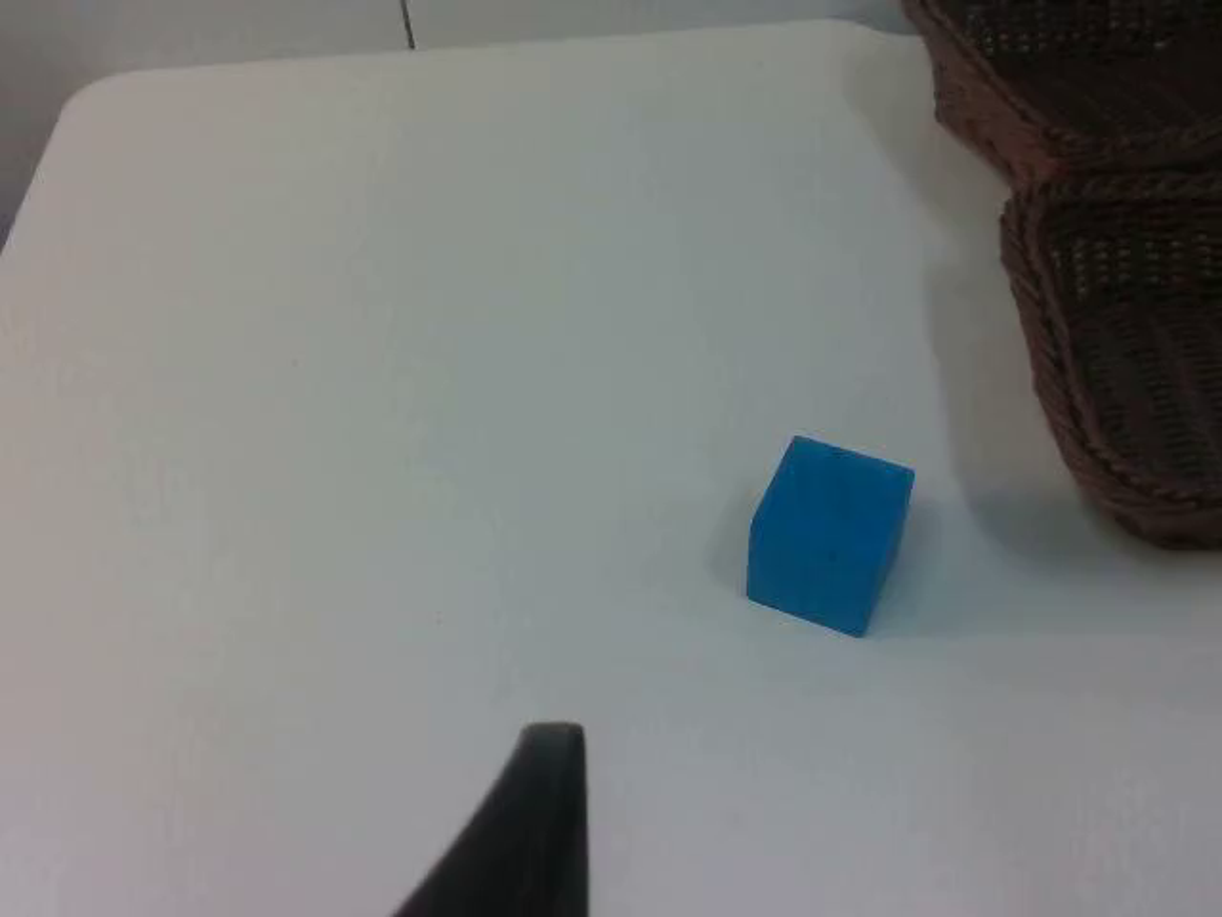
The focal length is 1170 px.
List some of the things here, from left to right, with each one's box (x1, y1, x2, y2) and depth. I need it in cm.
blue cube: [747, 437, 915, 636]; 42.9 cm
brown wicker basket: [903, 0, 1222, 185]; 65.9 cm
brown wicker basket: [1002, 174, 1222, 548]; 54.6 cm

